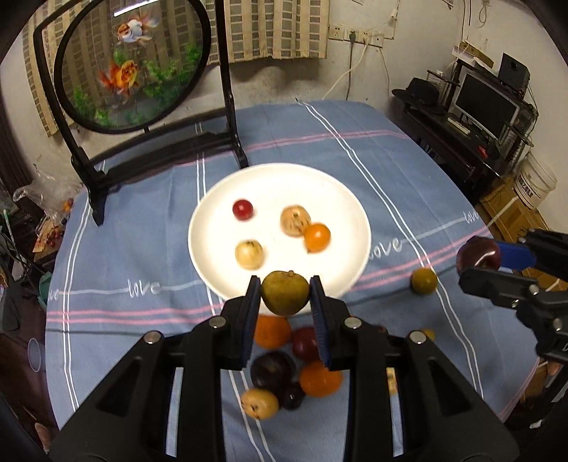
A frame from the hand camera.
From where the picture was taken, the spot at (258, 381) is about 0.184 metres away.
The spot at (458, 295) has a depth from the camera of 0.249 metres.
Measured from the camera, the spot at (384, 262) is 0.292 metres away.
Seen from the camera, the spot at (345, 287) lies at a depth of 0.241 metres.
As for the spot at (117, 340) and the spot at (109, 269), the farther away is the spot at (109, 269).
